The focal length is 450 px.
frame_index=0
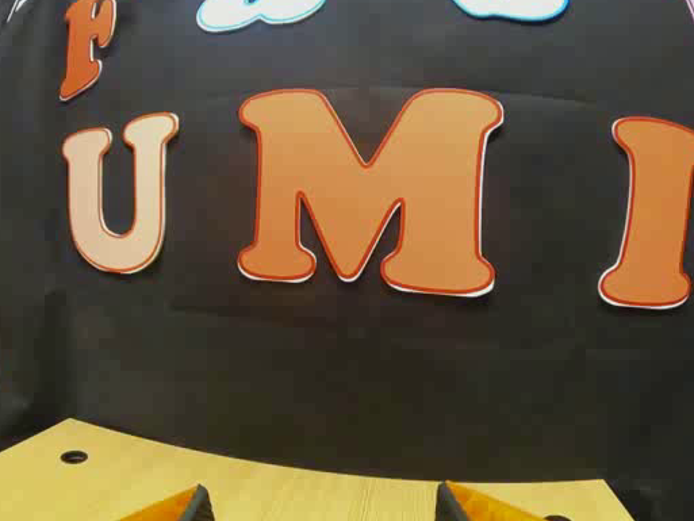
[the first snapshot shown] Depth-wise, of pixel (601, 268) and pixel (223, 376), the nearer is pixel (601, 268).
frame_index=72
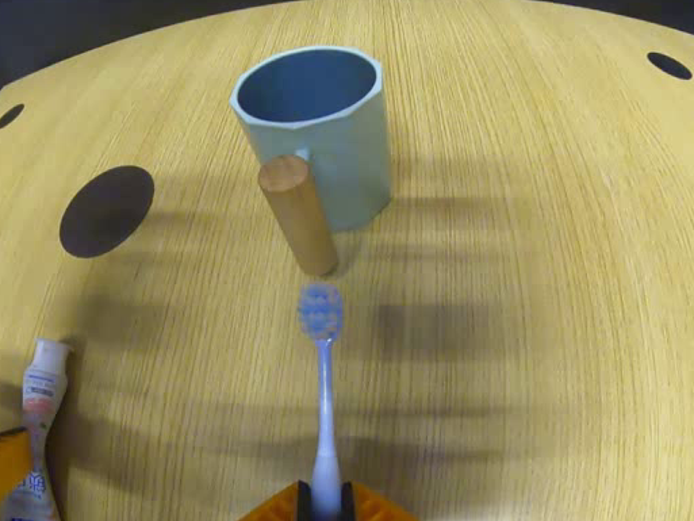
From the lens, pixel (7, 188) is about 40.9 cm away.
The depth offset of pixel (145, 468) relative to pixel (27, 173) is -19.6 cm.
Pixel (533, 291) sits 25.7 cm from the camera.
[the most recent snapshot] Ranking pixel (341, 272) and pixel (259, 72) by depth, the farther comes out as pixel (341, 272).
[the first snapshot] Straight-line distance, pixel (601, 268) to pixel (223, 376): 66.9 cm.
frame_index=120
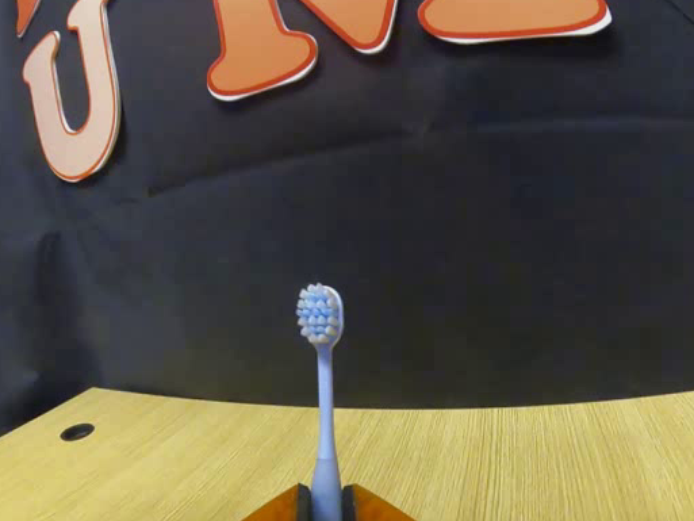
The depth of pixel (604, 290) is 32.8 cm.
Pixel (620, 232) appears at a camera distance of 31.0 cm.
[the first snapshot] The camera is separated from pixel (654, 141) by 54.2 cm.
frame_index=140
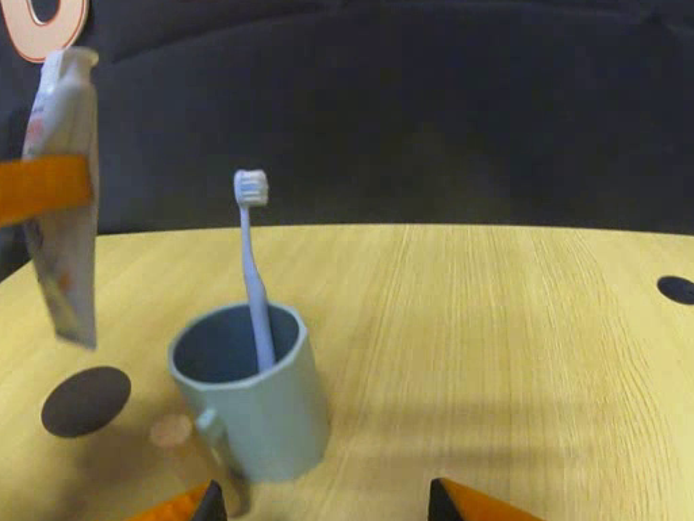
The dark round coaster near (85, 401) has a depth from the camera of 33.2 cm.
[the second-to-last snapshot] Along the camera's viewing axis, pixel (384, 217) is 38.9 cm out.
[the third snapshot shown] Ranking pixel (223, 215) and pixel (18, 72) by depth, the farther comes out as pixel (18, 72).
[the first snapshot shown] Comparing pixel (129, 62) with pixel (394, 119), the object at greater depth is pixel (129, 62).
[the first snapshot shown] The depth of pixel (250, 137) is 68.4 cm.
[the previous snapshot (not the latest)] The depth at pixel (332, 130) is 38.3 cm.
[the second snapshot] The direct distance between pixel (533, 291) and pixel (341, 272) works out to 12.5 cm.
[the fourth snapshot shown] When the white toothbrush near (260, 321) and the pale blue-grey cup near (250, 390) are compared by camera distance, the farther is the white toothbrush.
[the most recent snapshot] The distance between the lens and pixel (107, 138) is 59.6 cm.
